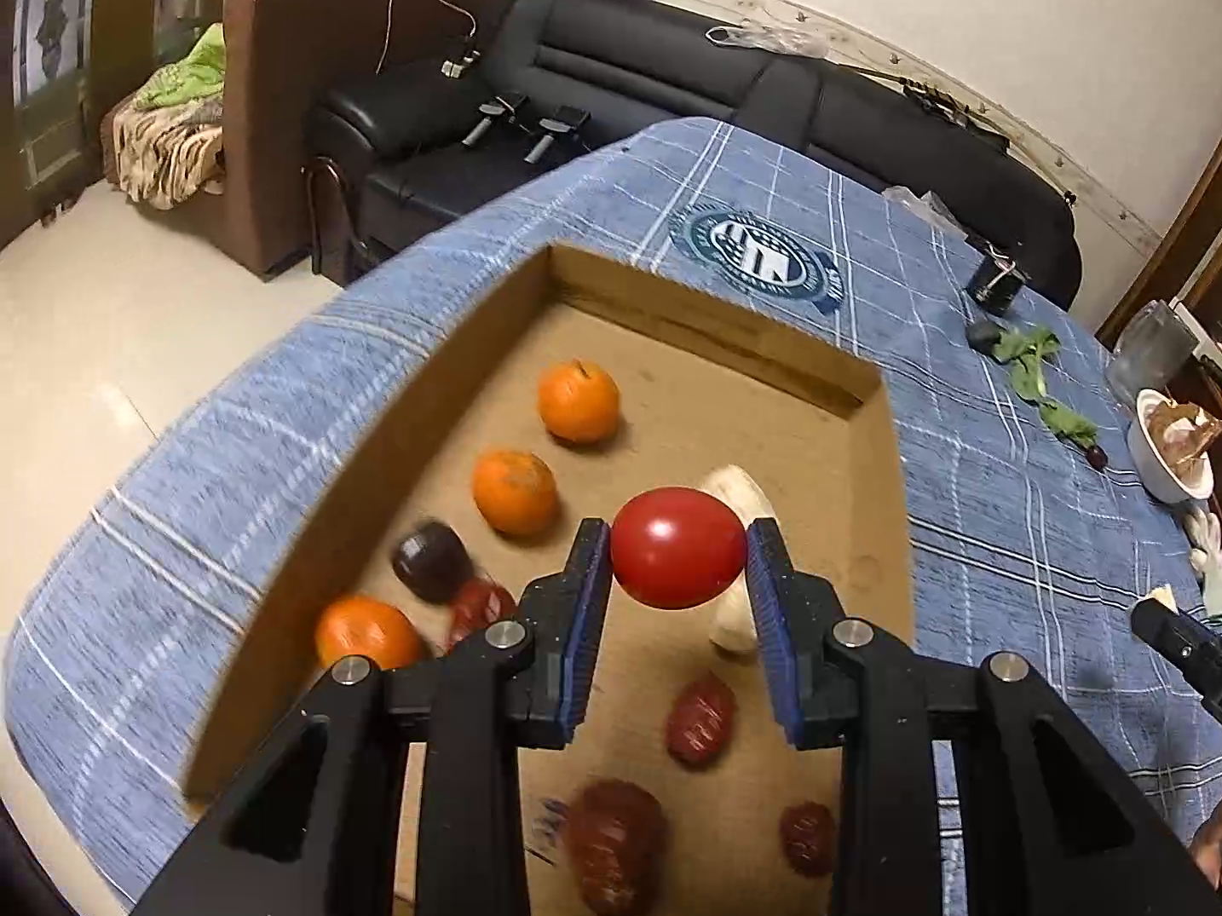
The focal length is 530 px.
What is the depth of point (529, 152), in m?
1.183
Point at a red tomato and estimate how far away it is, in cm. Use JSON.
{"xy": [679, 547], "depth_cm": 10.7}
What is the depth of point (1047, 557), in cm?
28.0
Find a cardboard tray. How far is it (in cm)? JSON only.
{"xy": [717, 382], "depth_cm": 28.9}
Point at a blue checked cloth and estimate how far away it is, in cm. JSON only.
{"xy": [1034, 551], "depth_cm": 27.9}
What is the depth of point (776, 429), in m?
0.278
